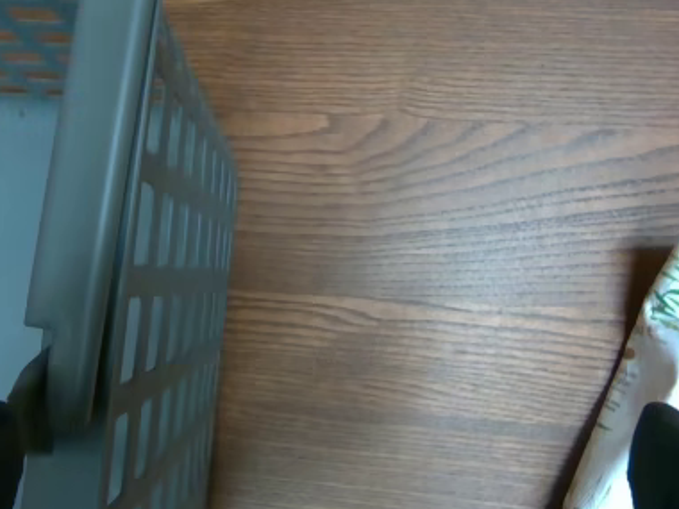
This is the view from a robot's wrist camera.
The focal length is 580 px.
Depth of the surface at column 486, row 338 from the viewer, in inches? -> Roughly 15in
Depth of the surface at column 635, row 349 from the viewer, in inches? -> Roughly 14in
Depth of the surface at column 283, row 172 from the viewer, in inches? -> Roughly 15in
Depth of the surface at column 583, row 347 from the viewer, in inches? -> Roughly 15in
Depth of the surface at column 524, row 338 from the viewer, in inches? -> Roughly 15in
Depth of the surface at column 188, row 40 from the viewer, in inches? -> Roughly 16in
